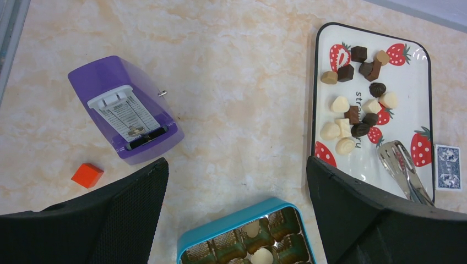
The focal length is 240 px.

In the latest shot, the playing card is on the right.
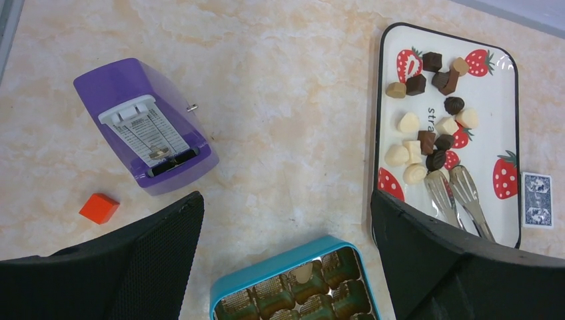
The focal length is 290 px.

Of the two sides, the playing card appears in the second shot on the right.
